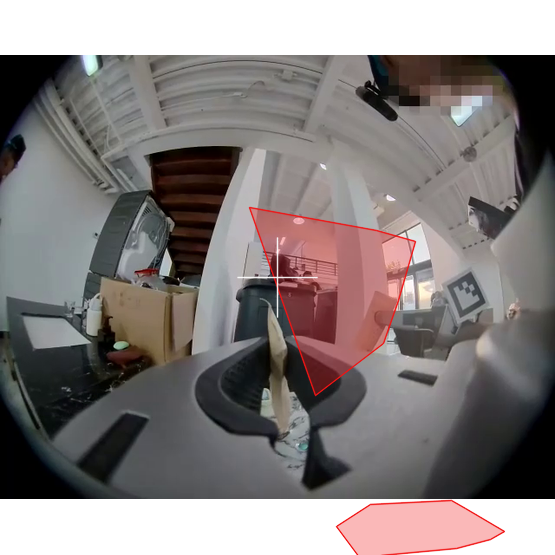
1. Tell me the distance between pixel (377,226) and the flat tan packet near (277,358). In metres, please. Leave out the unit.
1.019
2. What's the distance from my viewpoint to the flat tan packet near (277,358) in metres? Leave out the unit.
0.092
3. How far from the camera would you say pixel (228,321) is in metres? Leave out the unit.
1.090
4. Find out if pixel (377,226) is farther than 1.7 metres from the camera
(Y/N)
N
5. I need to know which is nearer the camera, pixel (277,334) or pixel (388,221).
pixel (277,334)
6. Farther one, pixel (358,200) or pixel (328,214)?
pixel (328,214)
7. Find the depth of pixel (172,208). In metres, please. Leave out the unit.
1.595
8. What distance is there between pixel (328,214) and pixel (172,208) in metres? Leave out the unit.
6.615
